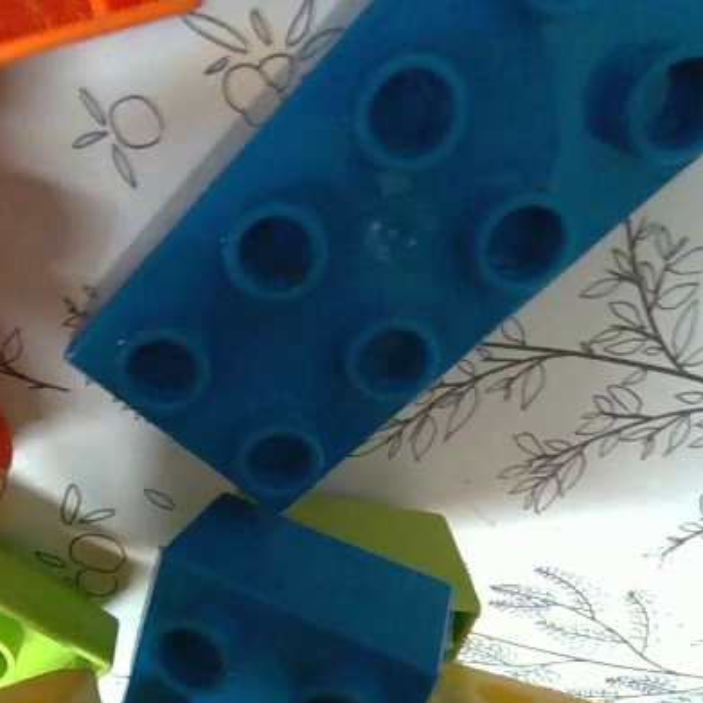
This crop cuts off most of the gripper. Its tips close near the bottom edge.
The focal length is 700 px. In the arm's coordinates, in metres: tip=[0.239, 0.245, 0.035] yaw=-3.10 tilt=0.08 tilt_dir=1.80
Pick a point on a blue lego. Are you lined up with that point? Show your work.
Blue lego: pixel (290, 651)
Spot straight below the gripper: (258, 698)
Offset right in the image ≈ 0.003 m
Offset up in the image ≈ 0.022 m
Image right, in the arm's axes = (cos(yaw), sin(yaw)) = (cos(-3.10), sin(-3.10)) = (-0.999, -0.042)
Image up, in the arm's axes = (-sin(yaw), cos(yaw)) = (0.042, -0.999)
Move = offset right × image right + offset up × image up = 0.003 × (-0.999, -0.042) + 0.022 × (0.042, -0.999) = (-0.002, -0.022) m
Target = tip + move = (0.239, 0.245) + (-0.002, -0.022) = (0.237, 0.223) m
Distance to move = √((-0.002)² + (-0.022)²) = 0.022 m
Lined up (within 0.02 m)? 0.022 ≥ 0.02, so no
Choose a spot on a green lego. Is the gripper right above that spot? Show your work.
Green lego: pixel (2, 624)
Spot straight below the gripper: (258, 698)
Offset right in the image ≈ -0.038 m
Offset up in the image ≈ 0.000 m
Image right, in the arm's axes = (cos(yaw), sin(yaw)) = (cos(-3.10), sin(-3.10)) = (-0.999, -0.042)
Image up, in the arm's axes = (-sin(yaw), cos(yaw)) = (0.042, -0.999)
Move = offset right × image right + offset up × image up = -0.038 × (-0.999, -0.042) + 0.000 × (0.042, -0.999) = (0.038, 0.002) m
Target = tip + move = (0.239, 0.245) + (0.038, 0.002) = (0.277, 0.247) m
Distance to move = √(0.038² + 0.002²) = 0.038 m
Lined up (within 0.02 m)? 0.038 ≥ 0.02, so no
